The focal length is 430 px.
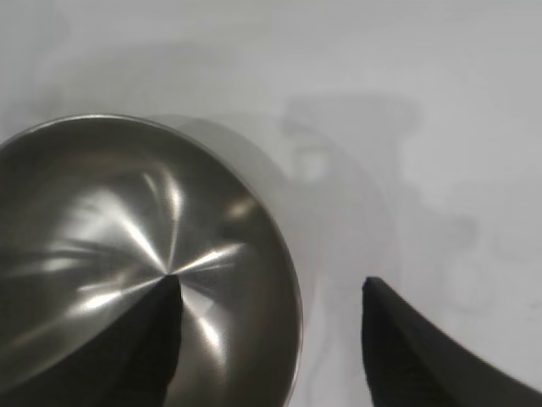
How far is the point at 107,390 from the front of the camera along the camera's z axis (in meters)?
0.070

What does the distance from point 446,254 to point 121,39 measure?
317 millimetres

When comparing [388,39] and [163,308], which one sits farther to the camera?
[388,39]

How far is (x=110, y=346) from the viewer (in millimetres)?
84

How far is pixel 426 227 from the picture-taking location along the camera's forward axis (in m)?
0.323

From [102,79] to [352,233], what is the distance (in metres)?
0.250

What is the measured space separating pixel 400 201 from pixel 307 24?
155mm

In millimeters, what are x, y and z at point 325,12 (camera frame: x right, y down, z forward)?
(40, -141, 338)

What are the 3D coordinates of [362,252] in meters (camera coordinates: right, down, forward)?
(0.068, 0.044, 0.333)

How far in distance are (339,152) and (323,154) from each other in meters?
0.012

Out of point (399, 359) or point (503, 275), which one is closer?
point (399, 359)

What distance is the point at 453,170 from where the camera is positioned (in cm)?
31.8

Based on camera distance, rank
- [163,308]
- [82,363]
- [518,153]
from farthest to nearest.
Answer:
[518,153] > [163,308] > [82,363]

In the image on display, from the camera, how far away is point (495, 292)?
0.313 m

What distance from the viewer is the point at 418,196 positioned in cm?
32.4

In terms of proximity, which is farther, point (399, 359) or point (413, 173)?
point (413, 173)

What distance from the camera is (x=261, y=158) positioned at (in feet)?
1.146

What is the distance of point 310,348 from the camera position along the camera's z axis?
13.48 inches

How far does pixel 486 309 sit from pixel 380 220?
96 mm

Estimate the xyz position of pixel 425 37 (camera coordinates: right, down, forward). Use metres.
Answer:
(0.112, -0.115, 0.322)

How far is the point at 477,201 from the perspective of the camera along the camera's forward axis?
0.315 m

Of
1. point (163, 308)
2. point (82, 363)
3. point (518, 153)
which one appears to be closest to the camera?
point (82, 363)

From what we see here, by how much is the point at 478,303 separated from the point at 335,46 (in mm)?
217
